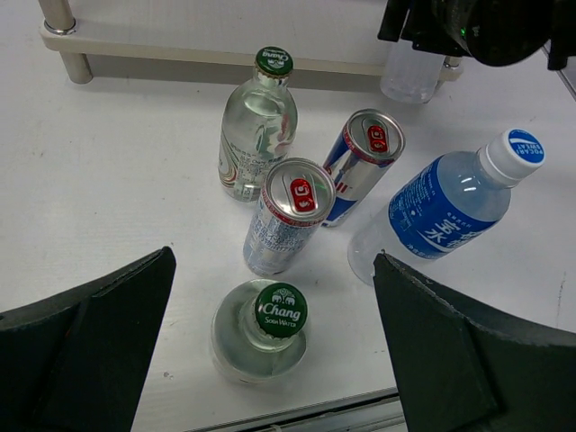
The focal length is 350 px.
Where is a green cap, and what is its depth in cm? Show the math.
Pixel: (281, 308)
Edge pixels: (281, 283), (281, 337)
Apparent size = 337 - 283 = 54 px
Actual size ≈ 2.6 cm
Distance = focal length × actual size / apparent size = 350 × 2.6 / 54 = 16.9 cm
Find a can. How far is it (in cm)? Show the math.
Pixel: (297, 198)
Edge pixels: (258, 198), (310, 236)
Apparent size = √((310 - 258)² + (236 - 198)²) = 64 px
Actual size ≈ 4.7 cm
Distance = focal length × actual size / apparent size = 350 × 4.7 / 64 = 25.7 cm
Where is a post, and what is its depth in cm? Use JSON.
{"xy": [58, 20], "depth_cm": 33.8}
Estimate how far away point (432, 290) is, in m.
0.10
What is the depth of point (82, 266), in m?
0.32
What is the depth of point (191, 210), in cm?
36.5
